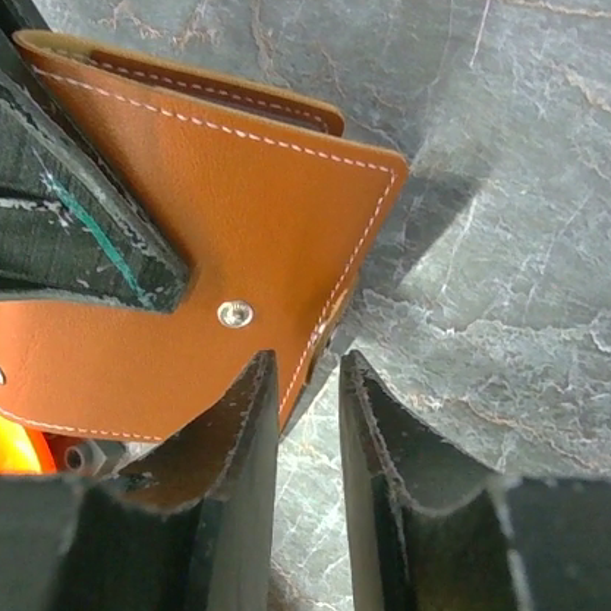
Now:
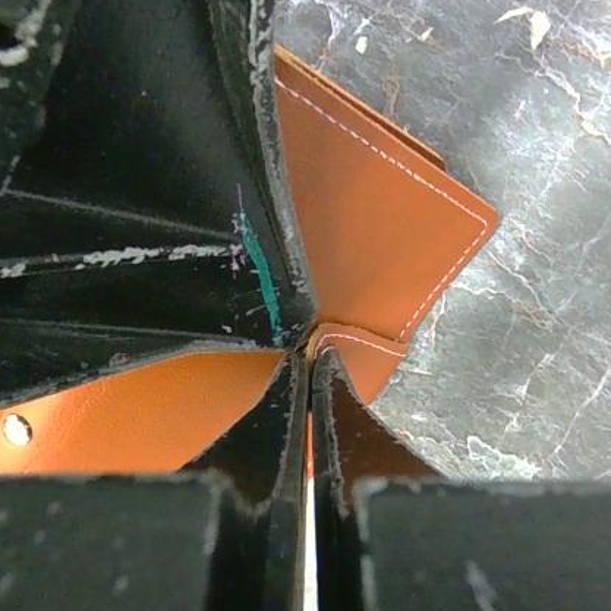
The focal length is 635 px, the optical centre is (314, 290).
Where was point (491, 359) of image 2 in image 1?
hidden
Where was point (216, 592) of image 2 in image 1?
on the gripper
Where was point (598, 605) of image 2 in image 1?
on the gripper
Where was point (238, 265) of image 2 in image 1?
moved
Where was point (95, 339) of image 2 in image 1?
moved
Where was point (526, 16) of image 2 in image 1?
out of view
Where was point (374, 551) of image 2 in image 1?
on the gripper
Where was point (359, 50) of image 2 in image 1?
out of view
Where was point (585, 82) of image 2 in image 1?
out of view
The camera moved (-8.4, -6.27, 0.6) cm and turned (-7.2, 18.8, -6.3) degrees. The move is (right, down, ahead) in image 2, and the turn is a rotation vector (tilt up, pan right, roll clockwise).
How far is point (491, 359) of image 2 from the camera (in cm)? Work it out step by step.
Same point in image 1: hidden, so can't triangulate
Depth ≈ 16.3 cm
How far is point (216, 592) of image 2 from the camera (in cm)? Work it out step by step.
Same point in image 1: it moves with the camera, so can't triangulate
Depth ≈ 3.4 cm
